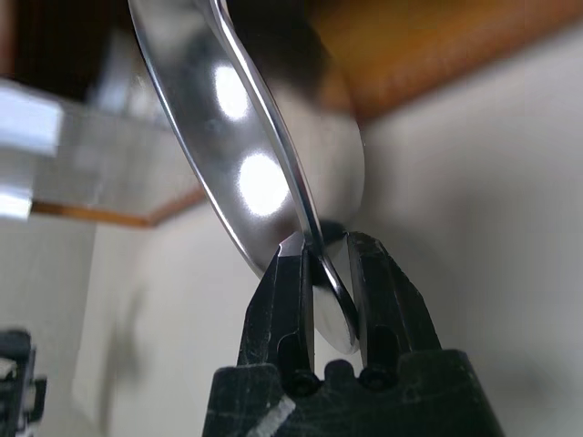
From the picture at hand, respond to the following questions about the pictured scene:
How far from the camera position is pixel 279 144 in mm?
79

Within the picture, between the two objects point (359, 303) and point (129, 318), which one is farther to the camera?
point (129, 318)

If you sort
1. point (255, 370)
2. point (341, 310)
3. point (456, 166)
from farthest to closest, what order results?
point (456, 166), point (341, 310), point (255, 370)

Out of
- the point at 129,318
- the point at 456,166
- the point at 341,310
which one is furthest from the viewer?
the point at 129,318

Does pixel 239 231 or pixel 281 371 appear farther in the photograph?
pixel 239 231

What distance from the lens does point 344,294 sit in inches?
3.52

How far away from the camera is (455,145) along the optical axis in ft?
0.445

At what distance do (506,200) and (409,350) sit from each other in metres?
0.079

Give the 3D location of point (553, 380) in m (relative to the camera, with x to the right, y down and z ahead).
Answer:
(0.074, 0.046, 0.100)

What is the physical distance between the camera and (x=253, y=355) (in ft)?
0.220

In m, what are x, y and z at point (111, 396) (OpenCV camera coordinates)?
(-0.195, 0.194, 0.381)

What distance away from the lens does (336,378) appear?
0.201 feet

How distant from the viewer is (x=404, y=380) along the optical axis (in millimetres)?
58

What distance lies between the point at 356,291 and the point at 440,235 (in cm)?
6.2

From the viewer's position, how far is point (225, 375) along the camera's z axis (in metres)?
0.062

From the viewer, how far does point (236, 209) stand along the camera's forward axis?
0.167 metres

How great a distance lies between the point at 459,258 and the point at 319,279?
0.204 feet

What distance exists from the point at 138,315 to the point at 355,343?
33.8 cm

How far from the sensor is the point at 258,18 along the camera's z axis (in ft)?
0.277

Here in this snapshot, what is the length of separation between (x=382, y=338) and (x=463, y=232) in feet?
0.239

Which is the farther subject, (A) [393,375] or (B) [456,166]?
(B) [456,166]

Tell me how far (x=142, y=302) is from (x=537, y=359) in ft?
1.157

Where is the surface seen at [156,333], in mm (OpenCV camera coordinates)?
(-124, 106, 325)
